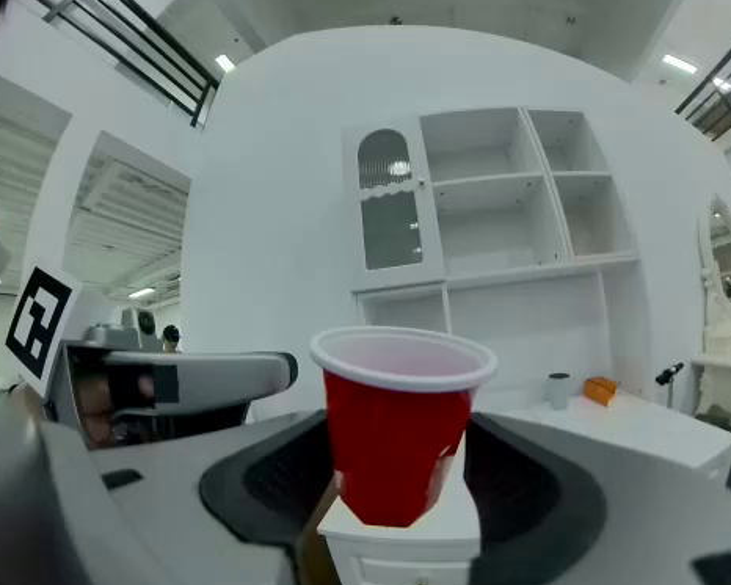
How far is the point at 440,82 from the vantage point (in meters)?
1.02

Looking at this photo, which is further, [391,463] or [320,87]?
[320,87]

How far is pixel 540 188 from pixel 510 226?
0.689 feet

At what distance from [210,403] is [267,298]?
45.92 inches

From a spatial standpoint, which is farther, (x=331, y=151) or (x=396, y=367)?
(x=331, y=151)

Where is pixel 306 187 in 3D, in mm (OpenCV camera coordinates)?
(-312, -545, 1181)

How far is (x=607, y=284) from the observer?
2.164 ft

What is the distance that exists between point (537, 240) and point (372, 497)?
3.146ft

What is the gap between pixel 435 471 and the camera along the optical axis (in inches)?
3.37

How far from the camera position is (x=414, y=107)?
3.442ft

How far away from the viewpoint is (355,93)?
118.2 centimetres

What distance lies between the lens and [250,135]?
4.636 feet

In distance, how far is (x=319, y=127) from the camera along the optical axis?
121.8 cm

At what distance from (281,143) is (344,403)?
1.61m

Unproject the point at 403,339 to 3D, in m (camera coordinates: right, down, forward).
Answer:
(0.019, 0.024, 0.116)

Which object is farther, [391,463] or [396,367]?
[396,367]

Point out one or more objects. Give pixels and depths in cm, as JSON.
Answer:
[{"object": "upright red plastic cup", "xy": [394, 439], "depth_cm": 8.0}]

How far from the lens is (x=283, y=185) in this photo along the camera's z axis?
123.7 centimetres
